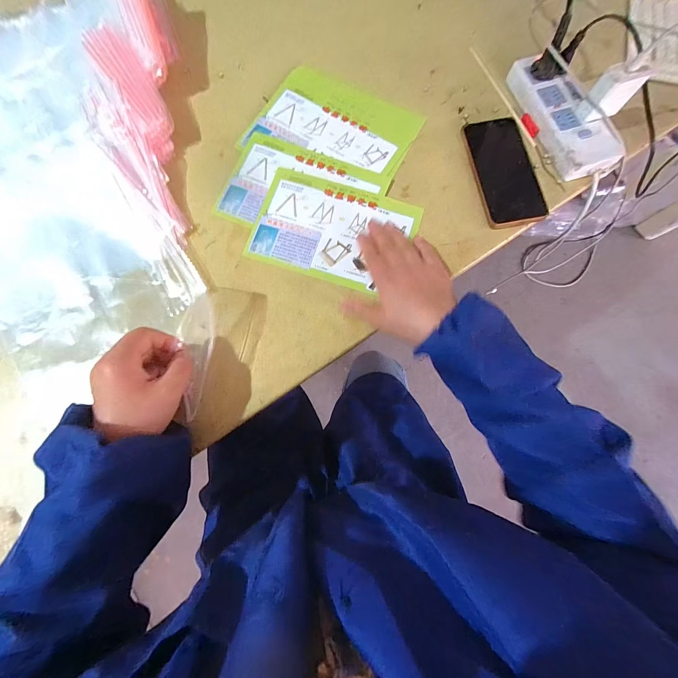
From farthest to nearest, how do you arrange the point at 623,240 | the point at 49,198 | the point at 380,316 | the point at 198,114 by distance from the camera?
the point at 623,240, the point at 198,114, the point at 49,198, the point at 380,316

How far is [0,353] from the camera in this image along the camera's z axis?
362 millimetres

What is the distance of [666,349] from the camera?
106.3 centimetres

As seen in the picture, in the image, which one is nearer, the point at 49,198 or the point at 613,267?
the point at 49,198

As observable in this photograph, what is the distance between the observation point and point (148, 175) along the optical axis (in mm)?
391

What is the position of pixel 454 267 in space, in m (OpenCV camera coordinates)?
(0.147, -0.091, 0.389)

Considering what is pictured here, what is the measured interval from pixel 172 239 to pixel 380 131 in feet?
1.056

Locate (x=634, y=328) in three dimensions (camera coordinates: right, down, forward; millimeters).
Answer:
(1051, -38, 1080)

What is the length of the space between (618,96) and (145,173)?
1.983 feet

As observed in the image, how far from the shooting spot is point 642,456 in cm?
104.6

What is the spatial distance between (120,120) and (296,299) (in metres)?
0.329

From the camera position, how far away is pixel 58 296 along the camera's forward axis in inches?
14.89

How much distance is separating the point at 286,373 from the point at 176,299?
167 millimetres

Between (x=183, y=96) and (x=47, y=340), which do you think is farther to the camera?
(x=183, y=96)

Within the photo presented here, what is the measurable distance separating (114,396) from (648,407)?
1.495 m

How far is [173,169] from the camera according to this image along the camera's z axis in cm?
41.7

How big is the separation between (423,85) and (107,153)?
17.66 inches

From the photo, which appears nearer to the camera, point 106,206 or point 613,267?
point 106,206

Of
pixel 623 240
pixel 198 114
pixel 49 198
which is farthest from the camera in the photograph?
pixel 623 240

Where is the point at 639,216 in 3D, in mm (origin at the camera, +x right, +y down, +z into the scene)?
(1107, -449, 1117)

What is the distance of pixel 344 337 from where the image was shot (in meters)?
0.367

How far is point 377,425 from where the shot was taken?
0.545 m

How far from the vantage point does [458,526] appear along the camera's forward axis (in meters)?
0.247
